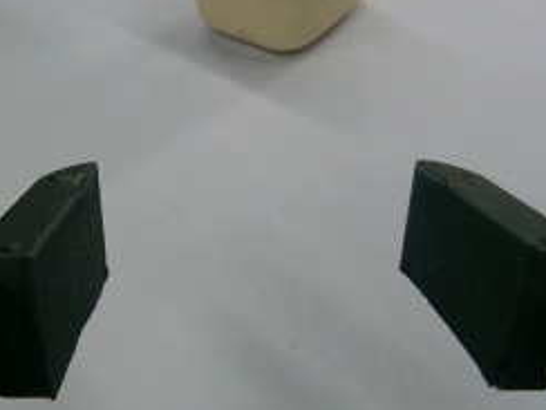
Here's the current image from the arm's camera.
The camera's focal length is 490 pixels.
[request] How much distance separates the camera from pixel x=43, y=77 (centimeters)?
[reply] The camera is separated from pixel x=43, y=77 by 29.0cm.
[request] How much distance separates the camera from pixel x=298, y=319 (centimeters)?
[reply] The camera is separated from pixel x=298, y=319 by 17.8cm.
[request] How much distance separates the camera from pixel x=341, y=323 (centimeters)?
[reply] The camera is separated from pixel x=341, y=323 by 17.6cm.
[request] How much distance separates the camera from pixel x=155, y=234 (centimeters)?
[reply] The camera is separated from pixel x=155, y=234 by 20.7cm.
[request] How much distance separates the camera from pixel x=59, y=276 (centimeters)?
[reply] The camera is separated from pixel x=59, y=276 by 7.6cm.
